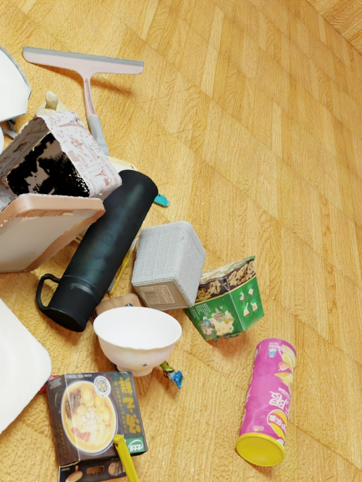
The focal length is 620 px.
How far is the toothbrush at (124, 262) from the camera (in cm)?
99.6
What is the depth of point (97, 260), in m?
0.835
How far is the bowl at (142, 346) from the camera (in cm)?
83.5
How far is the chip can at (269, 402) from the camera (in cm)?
98.9
